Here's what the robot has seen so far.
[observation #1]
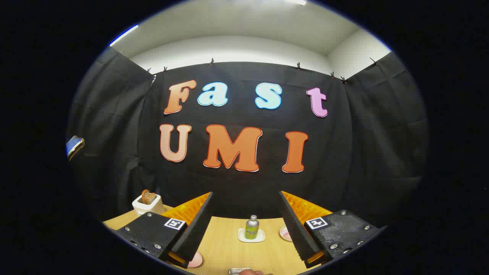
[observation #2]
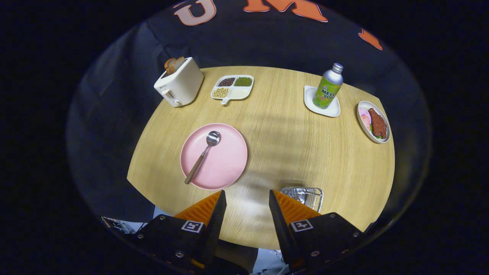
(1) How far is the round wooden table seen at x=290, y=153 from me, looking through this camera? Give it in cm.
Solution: 31.9
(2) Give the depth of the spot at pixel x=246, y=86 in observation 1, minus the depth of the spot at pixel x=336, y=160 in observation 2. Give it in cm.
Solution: 56.4
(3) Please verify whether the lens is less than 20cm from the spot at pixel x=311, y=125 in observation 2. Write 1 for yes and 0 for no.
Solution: 0
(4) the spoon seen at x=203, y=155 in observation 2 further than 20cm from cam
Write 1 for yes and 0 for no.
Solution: 1
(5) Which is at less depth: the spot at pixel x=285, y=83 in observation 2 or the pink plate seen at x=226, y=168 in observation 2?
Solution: pink plate seen at x=226, y=168 in observation 2
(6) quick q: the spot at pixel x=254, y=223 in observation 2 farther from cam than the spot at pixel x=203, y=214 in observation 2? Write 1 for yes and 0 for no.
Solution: 1
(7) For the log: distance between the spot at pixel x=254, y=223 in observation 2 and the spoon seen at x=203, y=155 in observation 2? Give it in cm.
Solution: 25.7
